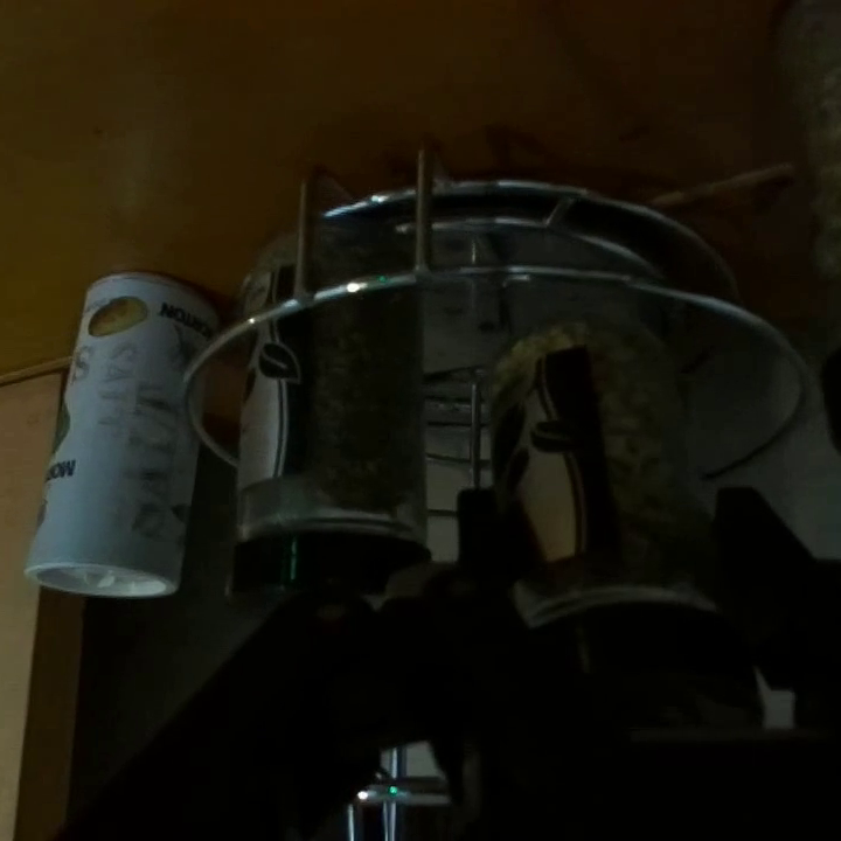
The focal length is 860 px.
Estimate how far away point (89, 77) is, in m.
0.184
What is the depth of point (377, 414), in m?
0.191
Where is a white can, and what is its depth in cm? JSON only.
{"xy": [118, 492], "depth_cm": 24.1}
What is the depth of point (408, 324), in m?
0.203
